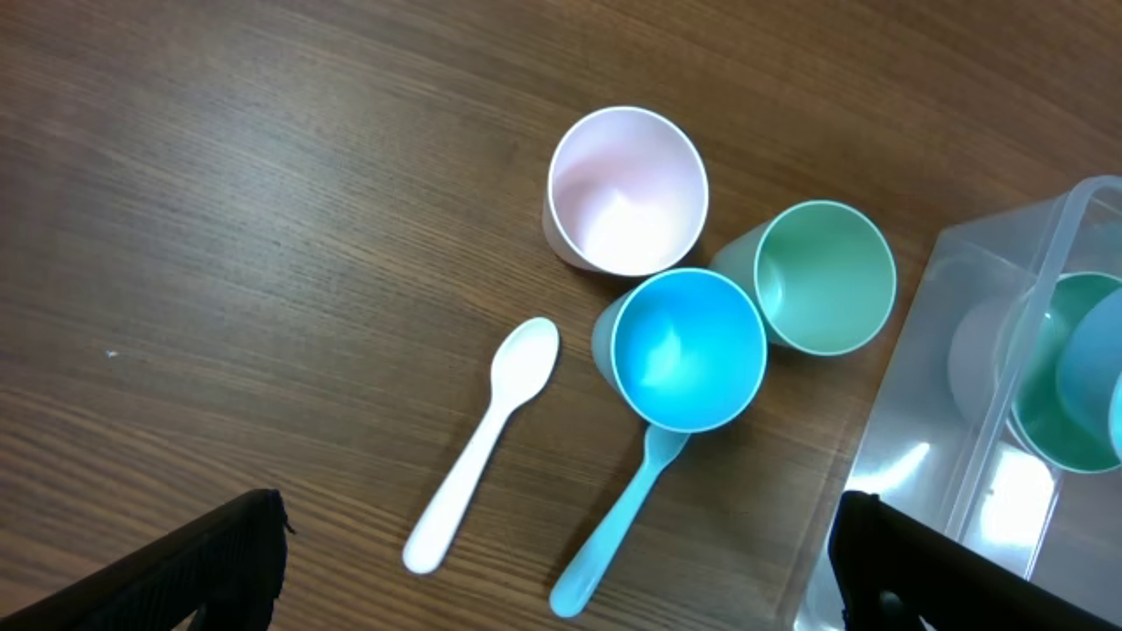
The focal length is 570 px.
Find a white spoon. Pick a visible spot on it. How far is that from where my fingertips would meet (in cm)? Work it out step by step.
Where the fingertips would meet: at (556, 518), depth ≈ 9.5 cm
White spoon: at (523, 361), depth ≈ 32.7 cm
Ahead = object depth − fingertip depth = 32.7 − 9.5 = 23.2 cm
Right of the fingertips ≈ -2.1 cm
Down from the fingertips ≈ -0.8 cm
Straight-line distance = √(ahead² + right² + down²) = √(23.2² + (-2.1)² + (-0.8)²) = 23.3 cm
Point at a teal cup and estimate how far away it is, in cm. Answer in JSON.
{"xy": [812, 265], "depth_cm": 33.4}
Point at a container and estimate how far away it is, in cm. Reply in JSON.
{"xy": [944, 461], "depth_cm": 29.5}
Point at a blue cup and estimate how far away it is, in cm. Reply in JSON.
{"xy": [679, 340], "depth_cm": 33.7}
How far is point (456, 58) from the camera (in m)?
0.331
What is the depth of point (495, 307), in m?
0.332
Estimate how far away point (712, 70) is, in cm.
35.9
